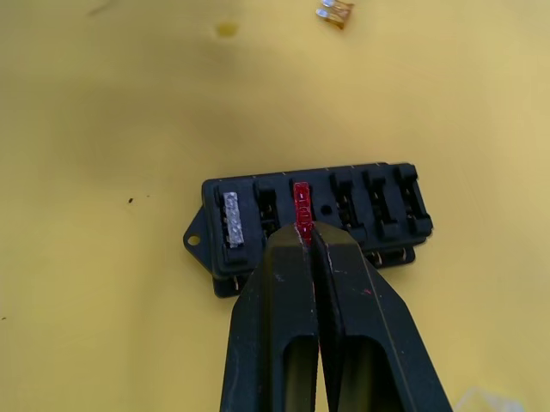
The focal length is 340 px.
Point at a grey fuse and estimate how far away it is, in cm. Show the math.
Pixel: (235, 239)
Endpoints: (229, 193), (236, 246)
Size in pixels = √((236 - 229)² + (246 - 193)²) = 53 px
True size ≈ 2.2 cm
Depth = focal length × true size / size in pixels = 340 × 2.2 / 53 = 14.1 cm
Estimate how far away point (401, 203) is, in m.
0.14
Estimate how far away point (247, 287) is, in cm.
7.1
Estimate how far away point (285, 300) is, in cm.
6.2
